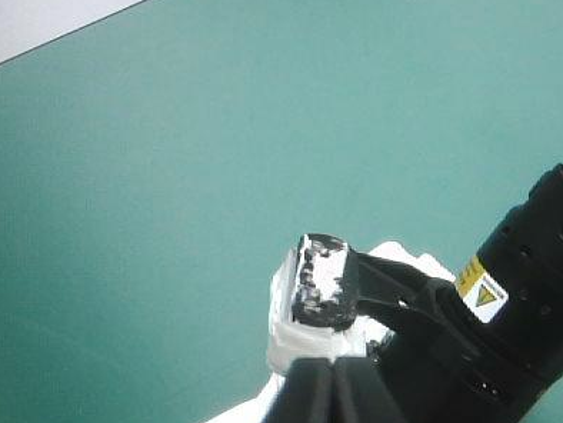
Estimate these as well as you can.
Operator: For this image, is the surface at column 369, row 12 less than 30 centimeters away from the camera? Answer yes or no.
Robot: No
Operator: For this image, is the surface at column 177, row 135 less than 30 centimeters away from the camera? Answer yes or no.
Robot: No
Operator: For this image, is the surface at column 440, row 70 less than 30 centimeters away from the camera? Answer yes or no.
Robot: No
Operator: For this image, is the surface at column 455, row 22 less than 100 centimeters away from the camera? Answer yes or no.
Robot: Yes
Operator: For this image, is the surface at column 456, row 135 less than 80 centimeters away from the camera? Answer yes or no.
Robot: Yes
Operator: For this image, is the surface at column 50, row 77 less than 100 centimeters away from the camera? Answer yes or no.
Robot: Yes
